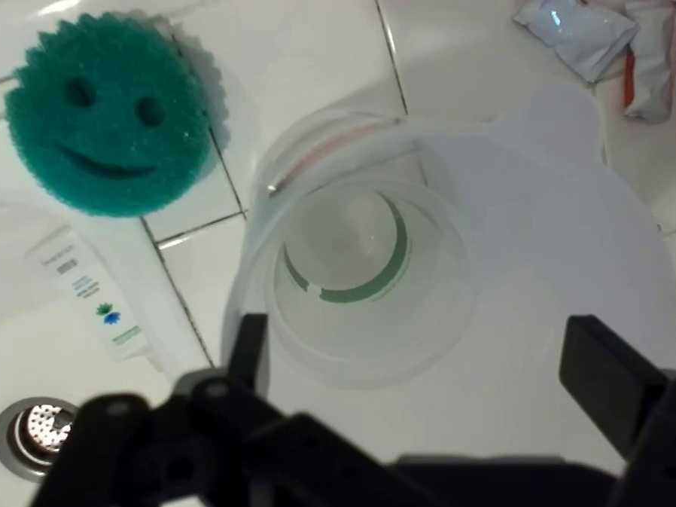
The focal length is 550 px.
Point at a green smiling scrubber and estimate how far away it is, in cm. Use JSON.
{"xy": [105, 104], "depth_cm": 26.9}
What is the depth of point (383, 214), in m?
0.321
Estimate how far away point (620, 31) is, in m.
0.310
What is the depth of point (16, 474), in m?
0.606
